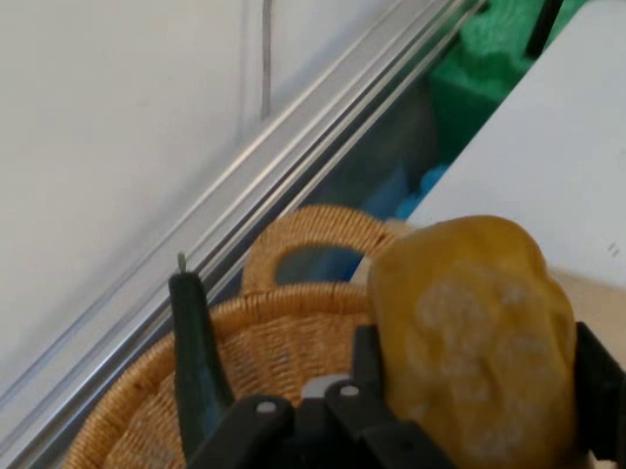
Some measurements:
the depth at the potato @ (474, 343) (centimeters)? Round it.
Answer:
15
Where along the depth axis is the point at (21, 68), counting from the camera (centimeters)? Round it.
Answer:
46
